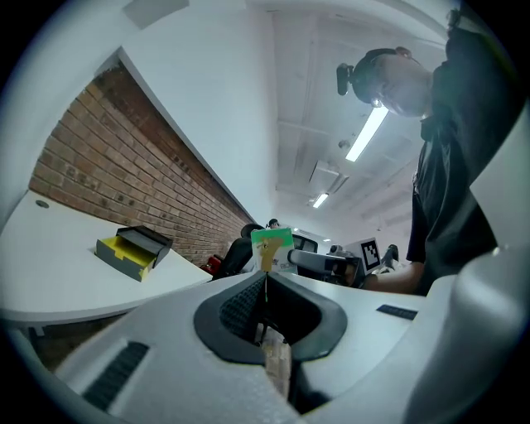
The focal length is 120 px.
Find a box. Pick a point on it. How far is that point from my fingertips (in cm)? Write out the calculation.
Where the fingertips would meet: pixel (274, 266), depth: about 11.0 cm
Box: pixel (271, 245), depth: about 21.8 cm
Ahead = object depth - fingertip depth = 21.8 - 11.0 = 10.8 cm
Right of the fingertips: about 0.2 cm
Down from the fingertips: about 1.3 cm
Distance = sqrt(ahead^2 + right^2 + down^2) = sqrt(10.8^2 + 0.2^2 + 1.3^2) = 10.9 cm
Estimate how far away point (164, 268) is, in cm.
42.3
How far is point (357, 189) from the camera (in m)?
3.208
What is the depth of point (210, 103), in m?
0.697
